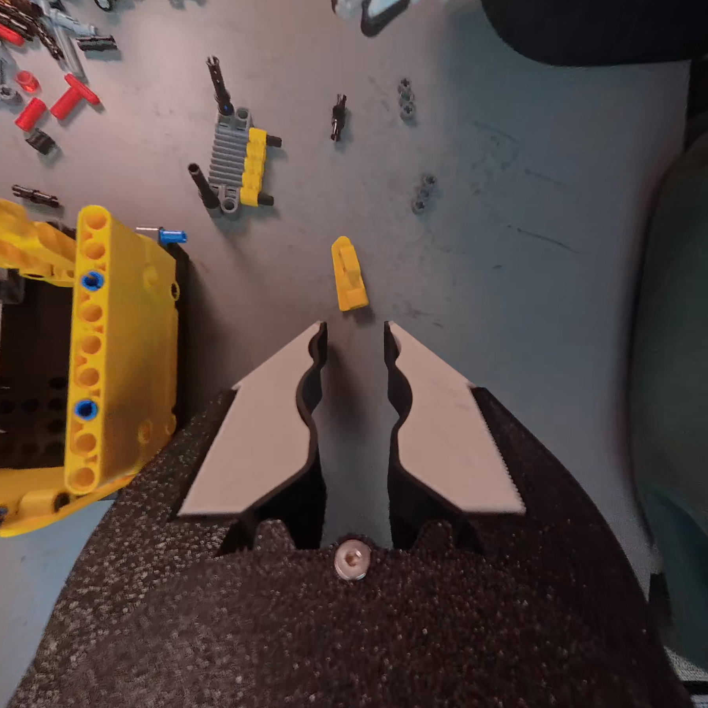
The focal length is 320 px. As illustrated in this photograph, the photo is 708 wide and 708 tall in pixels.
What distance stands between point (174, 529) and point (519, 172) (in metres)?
0.230

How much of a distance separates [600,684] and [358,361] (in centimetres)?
13.3

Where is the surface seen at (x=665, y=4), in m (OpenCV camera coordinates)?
(0.187, -0.210, 0.189)

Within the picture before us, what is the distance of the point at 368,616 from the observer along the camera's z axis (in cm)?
4.5

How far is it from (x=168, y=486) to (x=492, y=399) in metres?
0.084

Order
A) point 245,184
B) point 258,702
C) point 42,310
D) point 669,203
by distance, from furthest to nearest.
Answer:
point 669,203 > point 245,184 > point 42,310 > point 258,702

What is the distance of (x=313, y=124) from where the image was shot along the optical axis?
17.3cm

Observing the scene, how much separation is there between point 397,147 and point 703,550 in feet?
0.834

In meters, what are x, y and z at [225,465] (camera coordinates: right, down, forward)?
(-0.029, 0.025, 0.072)

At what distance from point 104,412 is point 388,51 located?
229 mm

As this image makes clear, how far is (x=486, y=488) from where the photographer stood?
6.6cm

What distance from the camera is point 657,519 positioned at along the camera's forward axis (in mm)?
156

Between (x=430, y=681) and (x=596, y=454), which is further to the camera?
(x=596, y=454)

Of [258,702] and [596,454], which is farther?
[596,454]

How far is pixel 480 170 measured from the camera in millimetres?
183

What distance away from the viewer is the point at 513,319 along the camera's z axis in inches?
6.93

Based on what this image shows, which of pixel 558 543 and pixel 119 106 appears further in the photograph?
pixel 119 106

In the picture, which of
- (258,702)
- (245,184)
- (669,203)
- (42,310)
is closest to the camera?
(258,702)

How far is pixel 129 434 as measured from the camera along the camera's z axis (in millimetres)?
91

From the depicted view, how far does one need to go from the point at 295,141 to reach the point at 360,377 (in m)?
0.130

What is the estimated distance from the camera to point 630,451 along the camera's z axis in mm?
175

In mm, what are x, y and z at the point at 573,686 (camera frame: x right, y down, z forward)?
(28, 42, 39)

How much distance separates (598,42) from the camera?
18.9cm
